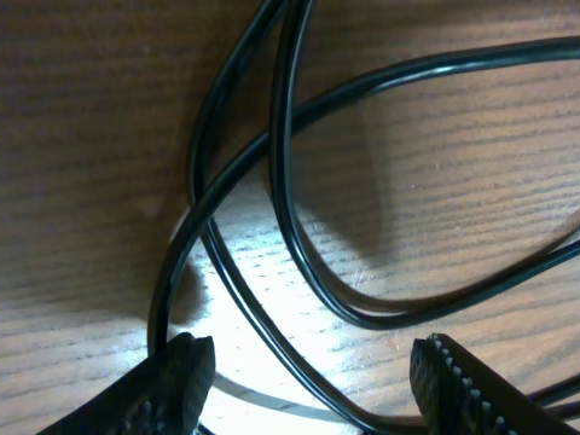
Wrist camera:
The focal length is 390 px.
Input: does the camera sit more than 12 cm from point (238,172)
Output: nope
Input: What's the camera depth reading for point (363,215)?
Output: Its depth is about 10.4 cm.
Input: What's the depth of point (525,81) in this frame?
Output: It's about 9.8 cm away.
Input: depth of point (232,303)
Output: Its depth is about 10.7 cm.
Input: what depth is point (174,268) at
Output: Its depth is about 9.5 cm.
